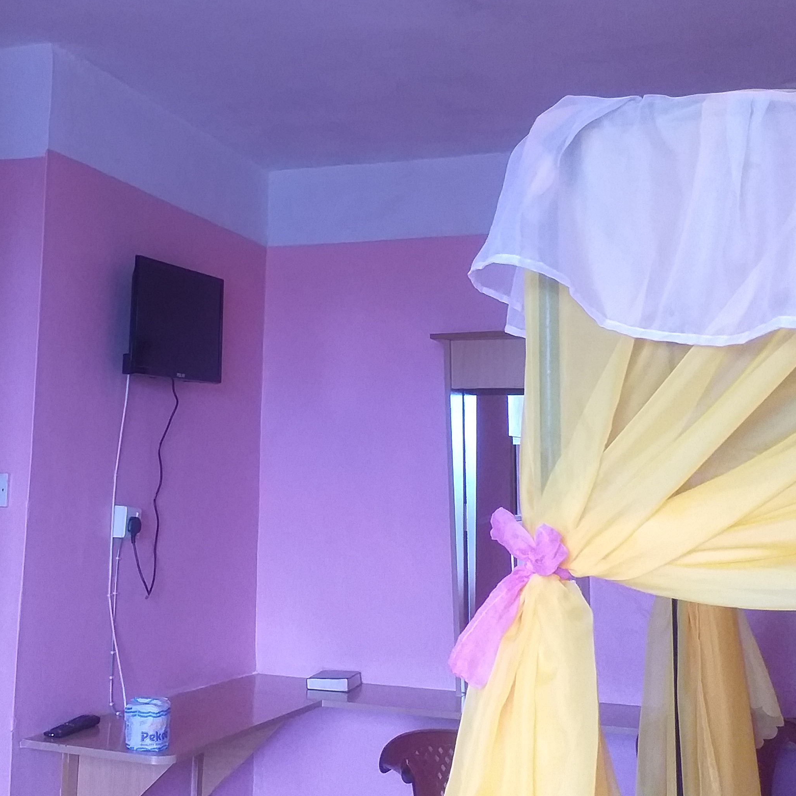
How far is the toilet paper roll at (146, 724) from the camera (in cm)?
304.9
